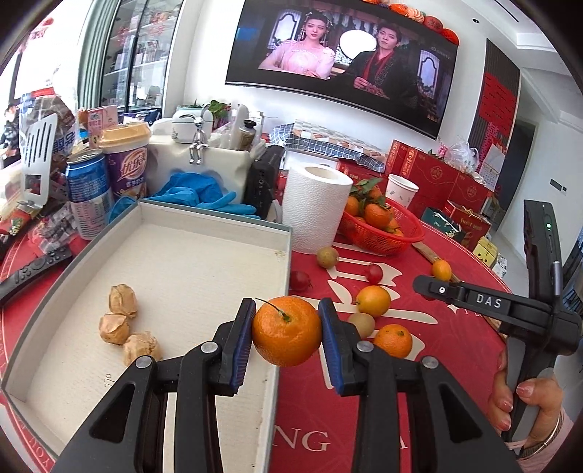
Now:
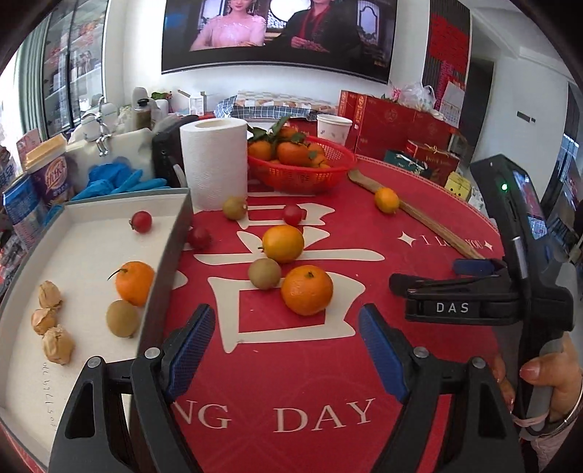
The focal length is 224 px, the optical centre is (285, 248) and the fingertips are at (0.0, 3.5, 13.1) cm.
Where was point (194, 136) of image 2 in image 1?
[310, 184]
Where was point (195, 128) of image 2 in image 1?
[309, 174]
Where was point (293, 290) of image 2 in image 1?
[388, 344]
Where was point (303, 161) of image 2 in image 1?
[384, 224]
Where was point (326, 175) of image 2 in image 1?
[403, 242]
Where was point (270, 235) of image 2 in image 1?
[368, 292]
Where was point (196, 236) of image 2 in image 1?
[298, 278]
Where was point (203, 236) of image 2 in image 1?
[303, 280]
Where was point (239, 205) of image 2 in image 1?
[334, 256]
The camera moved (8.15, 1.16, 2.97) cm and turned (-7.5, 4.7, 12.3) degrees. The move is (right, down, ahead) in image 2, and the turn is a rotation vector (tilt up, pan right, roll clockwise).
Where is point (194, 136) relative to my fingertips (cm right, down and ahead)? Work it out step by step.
In image 1: (310, 184)
Lens distortion: too large to triangulate
Depth by eye ~ 19.4 cm
Right of the camera ~ -9.3 cm
Down from the camera ~ -11.4 cm
Offset = (right, down, depth) - fingertips = (-9.3, -11.4, 19.4) - (0.0, 3.5, 13.1) = (-9.3, -14.9, 6.3) cm
Between the fingers? no
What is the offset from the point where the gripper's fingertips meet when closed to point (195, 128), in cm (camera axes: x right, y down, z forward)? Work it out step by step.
In image 1: (309, 174)
Lens distortion: too large to triangulate
Depth by eye ~ 19.9 cm
Right of the camera ~ -9.6 cm
Down from the camera ~ -12.8 cm
Offset = (right, down, depth) - fingertips = (-9.6, -12.8, 19.9) - (0.0, 3.5, 13.1) = (-9.6, -16.3, 6.8) cm
Between the fingers? no
